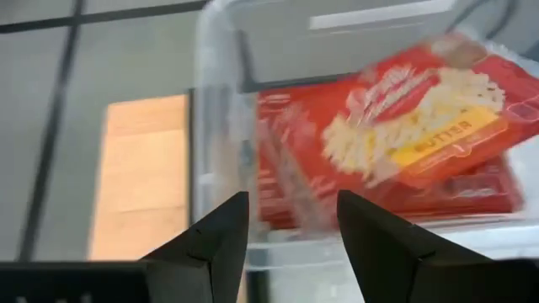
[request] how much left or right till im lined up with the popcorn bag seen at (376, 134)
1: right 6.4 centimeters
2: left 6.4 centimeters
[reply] 1
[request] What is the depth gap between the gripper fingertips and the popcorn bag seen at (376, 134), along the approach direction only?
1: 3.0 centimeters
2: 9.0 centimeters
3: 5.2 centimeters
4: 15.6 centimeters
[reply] 2
